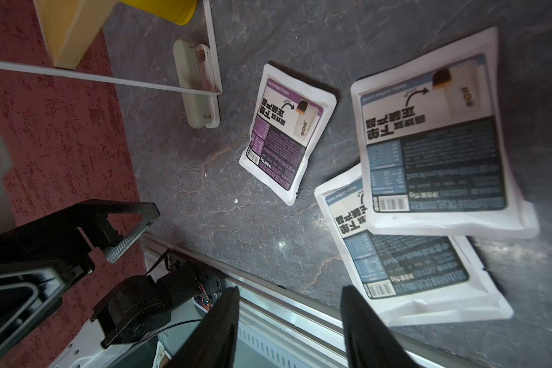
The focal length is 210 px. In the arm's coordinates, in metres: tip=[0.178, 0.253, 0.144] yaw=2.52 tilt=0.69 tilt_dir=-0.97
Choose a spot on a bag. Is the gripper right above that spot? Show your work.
Bag: pixel (294, 109)
Spot straight below the gripper: (367, 217)
Error right in the image ≈ -0.086 m
Error up in the image ≈ 0.087 m
Image right, in the arm's axes = (cos(yaw), sin(yaw)) = (cos(2.52), sin(2.52)) = (-0.813, 0.582)
Image up, in the arm's axes = (-sin(yaw), cos(yaw)) = (-0.582, -0.813)
Move = error right · image right + error up · image up = -0.086 · (-0.813, 0.582) + 0.087 · (-0.582, -0.813) = (0.019, -0.121) m
Goal = tip + move = (0.178, 0.253) + (0.019, -0.121) = (0.197, 0.132) m
Distance to move = √(0.019² + (-0.121)²) = 0.122 m
Lined up (within 0.02 m)? 0.122 ≥ 0.02, so no
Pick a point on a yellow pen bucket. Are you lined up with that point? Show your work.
Yellow pen bucket: pixel (172, 13)
Spot straight below the gripper: (367, 217)
Error right in the image ≈ -0.281 m
Error up in the image ≈ 0.213 m
Image right, in the arm's axes = (cos(yaw), sin(yaw)) = (cos(2.52), sin(2.52)) = (-0.813, 0.582)
Image up, in the arm's axes = (-sin(yaw), cos(yaw)) = (-0.582, -0.813)
Move = error right · image right + error up · image up = -0.281 · (-0.813, 0.582) + 0.213 · (-0.582, -0.813) = (0.104, -0.337) m
Goal = tip + move = (0.178, 0.253) + (0.104, -0.337) = (0.282, -0.084) m
Distance to move = √(0.104² + (-0.337)²) = 0.353 m
Lined up (within 0.02 m)? 0.353 ≥ 0.02, so no
